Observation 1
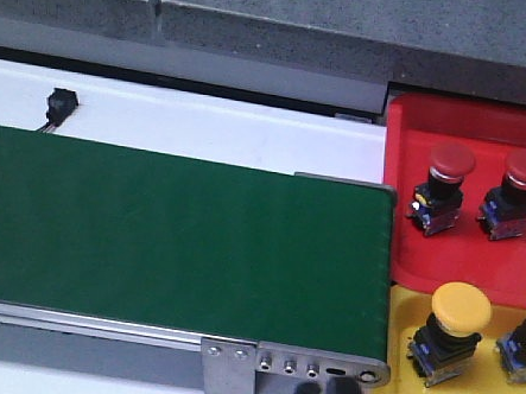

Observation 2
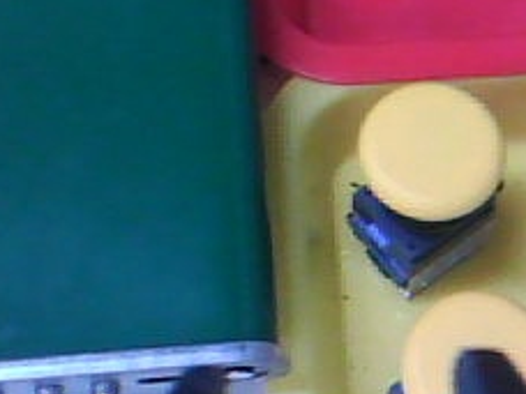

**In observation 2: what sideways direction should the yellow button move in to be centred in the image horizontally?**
Left.

